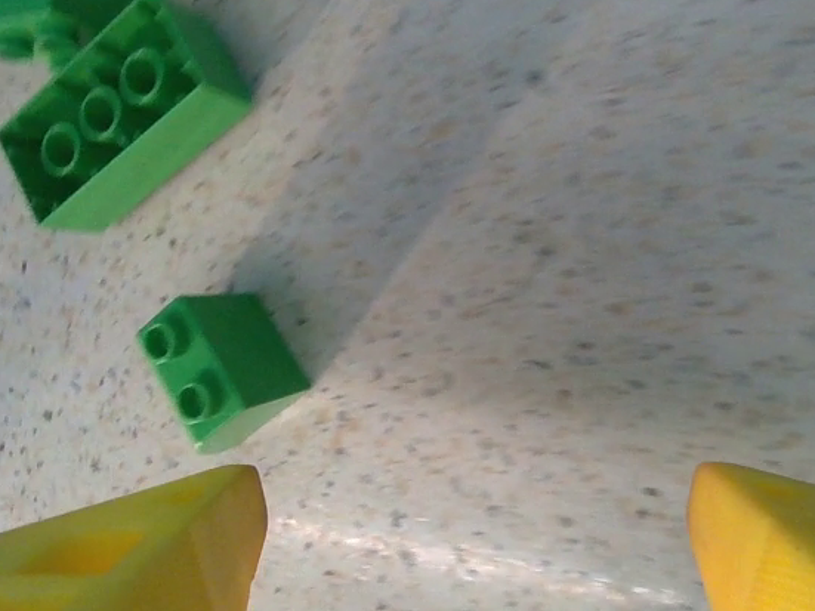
- If the green lego at column 230, row 370 were pushed to the left in the image, would it end up nearer the photo's centre?
- no
- Would the test x < width / 2 evaluate to true for the green lego at column 230, row 370?
- yes
